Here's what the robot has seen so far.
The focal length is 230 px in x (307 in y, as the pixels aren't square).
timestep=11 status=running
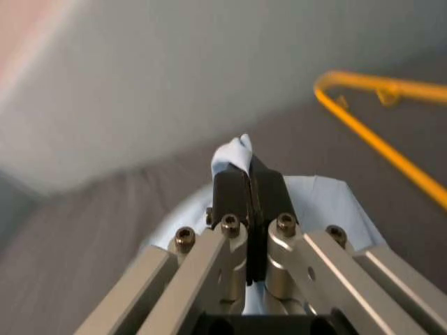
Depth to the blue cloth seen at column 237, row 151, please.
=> roughly 0.142m
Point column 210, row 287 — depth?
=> roughly 0.072m
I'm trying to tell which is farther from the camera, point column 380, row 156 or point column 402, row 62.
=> point column 402, row 62
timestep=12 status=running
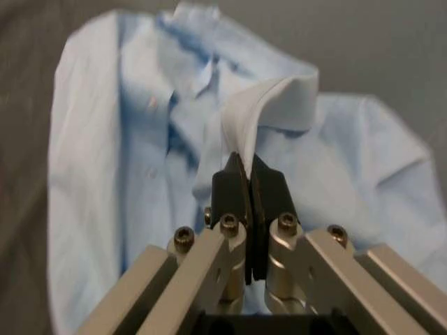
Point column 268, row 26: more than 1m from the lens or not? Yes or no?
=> no
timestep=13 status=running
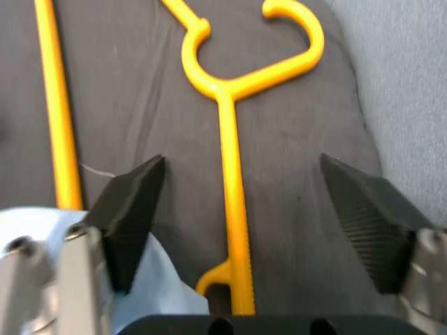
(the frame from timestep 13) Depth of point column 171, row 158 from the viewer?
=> roughly 0.151m
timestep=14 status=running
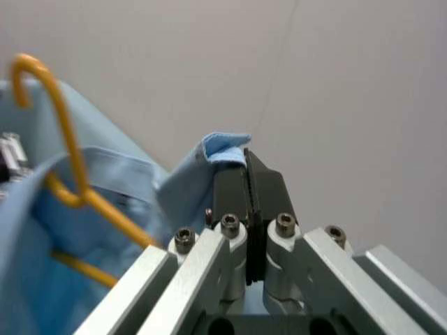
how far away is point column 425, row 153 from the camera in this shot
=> roughly 0.453m
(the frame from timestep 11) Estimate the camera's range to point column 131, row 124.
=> roughly 0.646m
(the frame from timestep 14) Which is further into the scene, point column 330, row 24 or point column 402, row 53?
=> point column 330, row 24
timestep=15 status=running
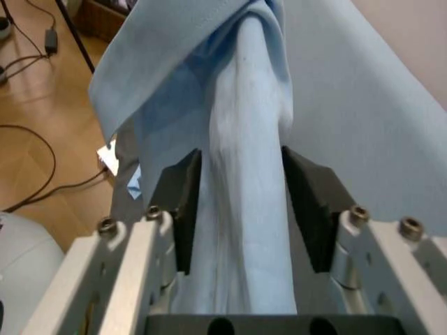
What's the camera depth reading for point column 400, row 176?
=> roughly 0.522m
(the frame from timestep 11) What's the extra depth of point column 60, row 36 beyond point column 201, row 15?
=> roughly 0.097m
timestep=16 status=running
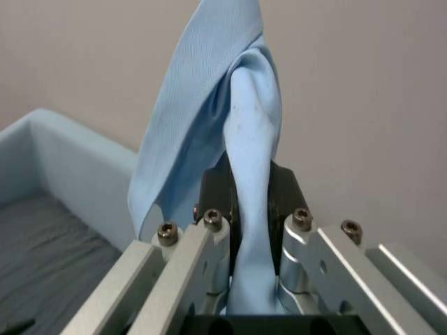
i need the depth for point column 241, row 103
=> roughly 0.125m
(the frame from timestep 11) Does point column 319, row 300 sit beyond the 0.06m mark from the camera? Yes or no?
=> yes
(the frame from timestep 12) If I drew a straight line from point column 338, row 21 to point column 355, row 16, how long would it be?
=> roughly 0.028m
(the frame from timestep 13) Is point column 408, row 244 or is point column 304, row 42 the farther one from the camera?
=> point column 304, row 42
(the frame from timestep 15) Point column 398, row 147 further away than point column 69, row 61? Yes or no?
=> no
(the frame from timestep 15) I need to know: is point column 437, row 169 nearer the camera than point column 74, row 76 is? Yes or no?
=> yes
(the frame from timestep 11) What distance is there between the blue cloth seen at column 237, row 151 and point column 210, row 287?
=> roughly 0.080m
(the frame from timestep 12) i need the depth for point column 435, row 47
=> roughly 0.366m
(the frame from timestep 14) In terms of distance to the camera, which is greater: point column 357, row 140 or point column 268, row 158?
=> point column 268, row 158
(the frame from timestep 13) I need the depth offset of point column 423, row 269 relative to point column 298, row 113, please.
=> roughly -0.095m
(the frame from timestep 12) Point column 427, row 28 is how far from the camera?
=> roughly 0.361m
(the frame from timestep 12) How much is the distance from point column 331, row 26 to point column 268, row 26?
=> roughly 0.107m
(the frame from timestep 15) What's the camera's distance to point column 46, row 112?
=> roughly 0.998m
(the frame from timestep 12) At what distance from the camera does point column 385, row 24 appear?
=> roughly 0.373m
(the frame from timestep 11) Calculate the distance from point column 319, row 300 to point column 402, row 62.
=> roughly 0.443m
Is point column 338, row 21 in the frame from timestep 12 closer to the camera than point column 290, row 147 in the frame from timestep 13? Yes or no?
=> no
